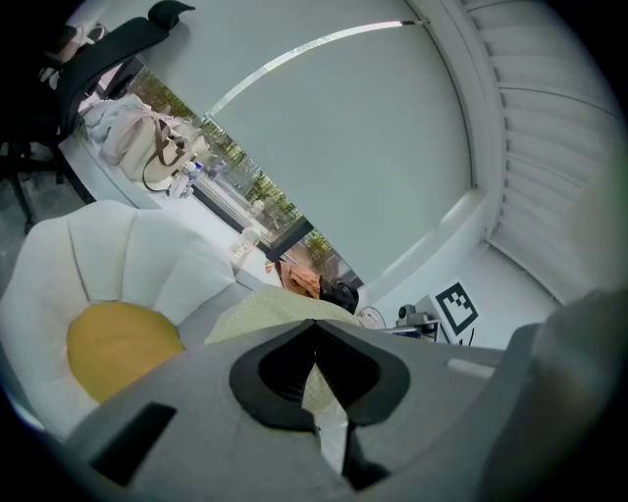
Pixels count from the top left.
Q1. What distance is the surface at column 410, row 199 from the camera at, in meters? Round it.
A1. I'd estimate 1.06 m.

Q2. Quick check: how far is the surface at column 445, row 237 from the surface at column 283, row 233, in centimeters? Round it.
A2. Roughly 158 cm in a straight line.

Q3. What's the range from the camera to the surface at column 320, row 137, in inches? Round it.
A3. 27 in from the camera.

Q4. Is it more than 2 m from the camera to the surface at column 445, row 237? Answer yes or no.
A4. No

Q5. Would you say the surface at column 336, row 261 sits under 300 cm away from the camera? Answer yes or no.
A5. Yes

